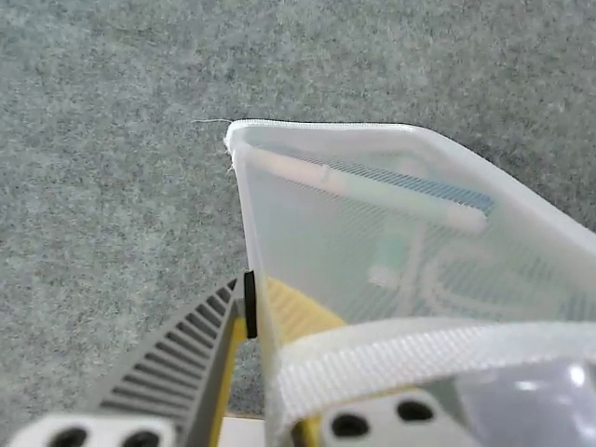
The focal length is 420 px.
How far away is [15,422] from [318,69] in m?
0.286

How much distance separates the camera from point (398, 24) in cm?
26.9

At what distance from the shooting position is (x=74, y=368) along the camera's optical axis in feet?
0.849

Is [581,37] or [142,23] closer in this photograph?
[142,23]

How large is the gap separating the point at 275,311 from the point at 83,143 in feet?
0.713

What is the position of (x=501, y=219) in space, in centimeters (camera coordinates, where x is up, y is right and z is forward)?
(-0.1, 10.5, 20.9)

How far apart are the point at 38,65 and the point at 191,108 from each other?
0.090m

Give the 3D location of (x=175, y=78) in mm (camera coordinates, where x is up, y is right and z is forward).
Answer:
(83, -68, 257)

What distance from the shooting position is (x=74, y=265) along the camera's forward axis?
0.256m

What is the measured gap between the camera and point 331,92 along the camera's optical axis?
26.6 centimetres

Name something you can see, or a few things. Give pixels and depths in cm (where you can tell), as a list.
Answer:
- pale pen (364, 186): 19.7 cm
- translucent mesh pouch (373, 250)

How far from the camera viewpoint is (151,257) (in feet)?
0.854

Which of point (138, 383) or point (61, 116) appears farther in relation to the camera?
point (61, 116)

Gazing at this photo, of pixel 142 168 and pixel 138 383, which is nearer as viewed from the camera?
pixel 138 383

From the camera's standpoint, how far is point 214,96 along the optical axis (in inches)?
10.21

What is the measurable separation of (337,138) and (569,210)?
16.5 centimetres

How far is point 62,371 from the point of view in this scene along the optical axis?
25.8 centimetres

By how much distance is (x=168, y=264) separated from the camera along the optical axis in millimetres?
261
